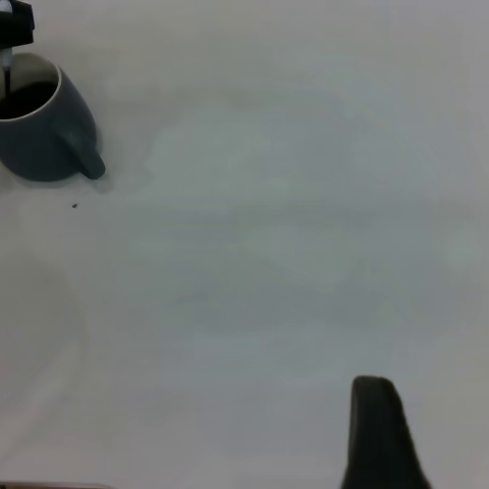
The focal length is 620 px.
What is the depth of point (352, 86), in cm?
63.8
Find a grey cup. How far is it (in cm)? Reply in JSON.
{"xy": [46, 145], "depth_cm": 56.1}
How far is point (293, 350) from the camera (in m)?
0.501
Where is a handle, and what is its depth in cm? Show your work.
Location: (91, 165)
Opposite edges: (65, 123), (98, 176)
Size in the image = sqrt((98 - 65)^2 + (176 - 123)^2) = 62 px
Actual size ≈ 5.8 cm
Depth = focal length * actual size / size in the image = 620 * 5.8 / 62 = 58.0 cm
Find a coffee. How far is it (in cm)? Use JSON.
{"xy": [28, 99], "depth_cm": 61.1}
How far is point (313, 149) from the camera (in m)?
0.601
